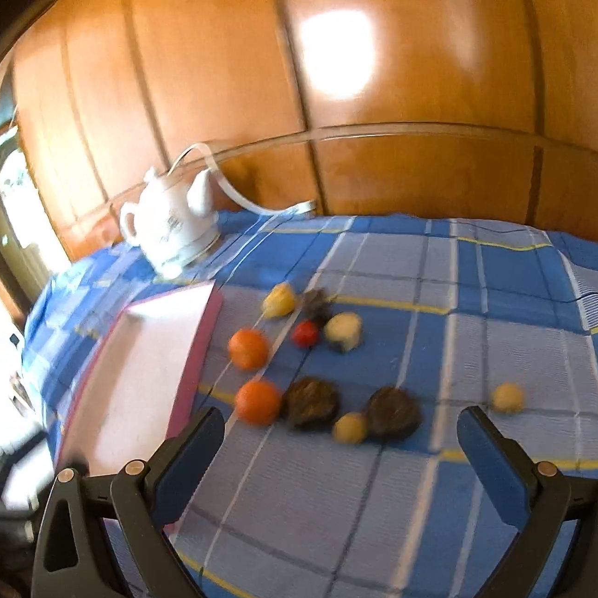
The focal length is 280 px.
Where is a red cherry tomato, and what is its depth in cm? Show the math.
Position in the image: (305, 335)
Edge pixels: (295, 345), (315, 325)
Apparent span = √((315 − 295)² + (345 − 325)²) = 28 px
Physical span ≈ 2.8 cm
Distance from the camera = focal length × physical span ÷ apparent span = 280 × 2.8 ÷ 28 = 28.0 cm
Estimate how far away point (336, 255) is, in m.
0.400
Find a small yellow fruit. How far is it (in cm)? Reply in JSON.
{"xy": [349, 431], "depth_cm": 19.9}
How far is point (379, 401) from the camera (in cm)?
21.1
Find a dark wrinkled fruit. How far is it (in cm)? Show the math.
Position in the image: (393, 412)
Edge pixels: (365, 414), (421, 412)
Apparent span = √((421 − 365)² + (414 − 412)²) = 56 px
Physical span ≈ 4.2 cm
Distance from the camera = focal length × physical span ÷ apparent span = 280 × 4.2 ÷ 56 = 21.0 cm
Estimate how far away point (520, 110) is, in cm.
27.6
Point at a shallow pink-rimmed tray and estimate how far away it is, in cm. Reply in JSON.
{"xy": [136, 389], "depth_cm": 27.1}
